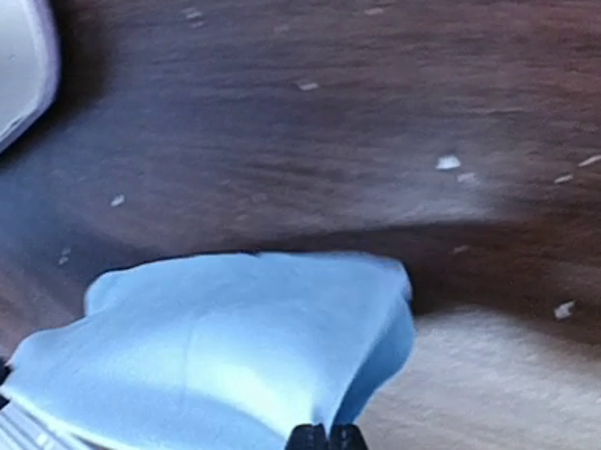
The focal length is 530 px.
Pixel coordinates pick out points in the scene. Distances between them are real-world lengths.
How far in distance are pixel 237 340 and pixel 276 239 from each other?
37mm

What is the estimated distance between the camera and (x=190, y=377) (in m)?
0.125

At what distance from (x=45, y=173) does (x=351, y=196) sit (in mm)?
146

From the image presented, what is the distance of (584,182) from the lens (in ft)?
0.334

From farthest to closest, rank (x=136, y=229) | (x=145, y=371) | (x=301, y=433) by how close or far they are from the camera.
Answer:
(x=136, y=229)
(x=145, y=371)
(x=301, y=433)

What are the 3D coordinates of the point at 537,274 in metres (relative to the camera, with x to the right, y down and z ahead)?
(0.054, 0.012, 0.113)

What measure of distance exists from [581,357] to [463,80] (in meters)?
0.072

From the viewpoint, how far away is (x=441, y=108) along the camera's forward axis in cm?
11.4

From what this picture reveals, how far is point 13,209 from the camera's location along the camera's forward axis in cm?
23.7

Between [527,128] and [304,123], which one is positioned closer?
[527,128]

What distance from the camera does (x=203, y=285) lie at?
0.152 metres

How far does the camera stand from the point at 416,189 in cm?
12.3

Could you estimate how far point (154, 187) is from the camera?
172mm

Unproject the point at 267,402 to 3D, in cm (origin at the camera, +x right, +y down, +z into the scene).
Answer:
(-0.7, 3.8, 10.9)

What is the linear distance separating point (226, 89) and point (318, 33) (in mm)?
34

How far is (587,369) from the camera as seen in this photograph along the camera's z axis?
11.2 centimetres

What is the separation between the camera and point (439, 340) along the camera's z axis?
0.432 ft

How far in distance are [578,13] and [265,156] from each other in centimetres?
8.8

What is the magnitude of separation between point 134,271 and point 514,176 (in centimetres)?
12.9

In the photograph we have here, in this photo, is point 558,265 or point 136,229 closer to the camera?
point 558,265

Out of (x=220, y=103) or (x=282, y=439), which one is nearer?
(x=282, y=439)

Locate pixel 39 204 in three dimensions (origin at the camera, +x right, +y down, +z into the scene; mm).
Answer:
(-118, -7, 220)

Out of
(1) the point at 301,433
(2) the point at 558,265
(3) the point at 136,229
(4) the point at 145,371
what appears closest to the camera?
(1) the point at 301,433
